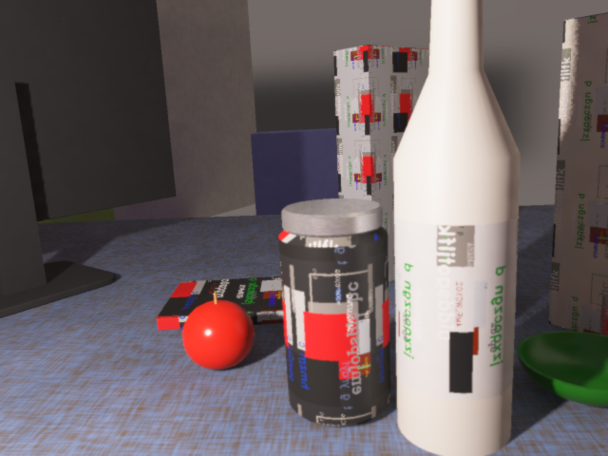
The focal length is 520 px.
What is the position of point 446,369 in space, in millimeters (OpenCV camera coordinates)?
(87, 86, 319)

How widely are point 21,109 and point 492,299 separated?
25.57 inches

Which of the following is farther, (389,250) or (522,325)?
(389,250)

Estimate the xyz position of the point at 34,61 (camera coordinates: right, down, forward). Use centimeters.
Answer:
(-36.1, -22.3, 70.0)

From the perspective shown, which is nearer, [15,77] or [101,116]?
[15,77]

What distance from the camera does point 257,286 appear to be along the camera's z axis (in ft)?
2.104

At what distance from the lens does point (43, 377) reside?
18.33 inches

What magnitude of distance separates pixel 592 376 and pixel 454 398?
16.2 cm

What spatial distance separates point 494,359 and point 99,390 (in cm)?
31.6

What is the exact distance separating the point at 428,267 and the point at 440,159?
6.5 centimetres

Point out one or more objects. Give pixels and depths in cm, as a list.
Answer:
- jar (335, 310): 34.4 cm

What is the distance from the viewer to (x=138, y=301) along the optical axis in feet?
2.145

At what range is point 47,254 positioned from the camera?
0.929 m

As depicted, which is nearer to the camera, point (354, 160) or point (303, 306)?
point (303, 306)

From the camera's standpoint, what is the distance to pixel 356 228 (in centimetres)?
33.9

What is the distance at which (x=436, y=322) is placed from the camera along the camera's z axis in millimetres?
316

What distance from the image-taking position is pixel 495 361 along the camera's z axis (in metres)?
0.319

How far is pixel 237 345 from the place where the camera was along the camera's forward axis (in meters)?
0.443
